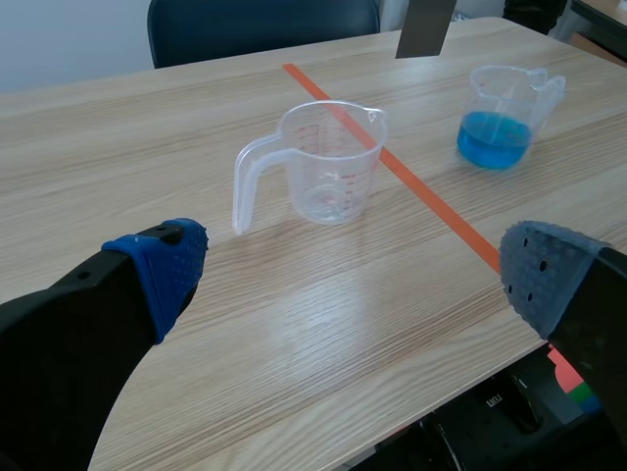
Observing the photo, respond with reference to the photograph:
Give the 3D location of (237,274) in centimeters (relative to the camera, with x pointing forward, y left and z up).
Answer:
(32.9, 6.8, -2.7)

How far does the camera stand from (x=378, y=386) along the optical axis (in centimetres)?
26.6

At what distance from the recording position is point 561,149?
48.2cm

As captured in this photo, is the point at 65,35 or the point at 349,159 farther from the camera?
the point at 65,35

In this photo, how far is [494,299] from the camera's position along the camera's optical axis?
0.319 metres

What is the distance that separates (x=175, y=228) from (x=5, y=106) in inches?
22.74

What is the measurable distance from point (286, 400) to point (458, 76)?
58.0 cm

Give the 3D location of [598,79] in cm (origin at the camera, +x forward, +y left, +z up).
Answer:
(63.3, -46.7, 27.0)

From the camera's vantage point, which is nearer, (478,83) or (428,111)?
(478,83)

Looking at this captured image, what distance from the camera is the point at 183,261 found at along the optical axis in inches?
4.15

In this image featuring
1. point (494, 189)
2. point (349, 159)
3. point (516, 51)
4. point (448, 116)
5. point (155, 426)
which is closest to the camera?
point (155, 426)

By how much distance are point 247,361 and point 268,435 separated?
5.3cm

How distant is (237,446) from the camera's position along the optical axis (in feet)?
0.776

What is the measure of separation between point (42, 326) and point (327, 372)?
0.750 ft

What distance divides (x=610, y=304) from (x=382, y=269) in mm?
262

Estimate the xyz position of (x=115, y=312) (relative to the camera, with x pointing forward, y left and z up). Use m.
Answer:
(0.082, 0.043, -0.015)

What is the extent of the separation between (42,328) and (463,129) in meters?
0.454

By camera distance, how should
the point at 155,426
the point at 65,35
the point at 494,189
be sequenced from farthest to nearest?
1. the point at 65,35
2. the point at 494,189
3. the point at 155,426

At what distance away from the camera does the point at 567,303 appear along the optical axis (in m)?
0.087

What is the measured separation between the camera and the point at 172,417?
0.247 meters

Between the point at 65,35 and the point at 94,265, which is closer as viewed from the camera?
the point at 94,265

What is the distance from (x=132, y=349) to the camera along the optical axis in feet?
0.292

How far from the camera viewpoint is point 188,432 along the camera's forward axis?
24.1cm
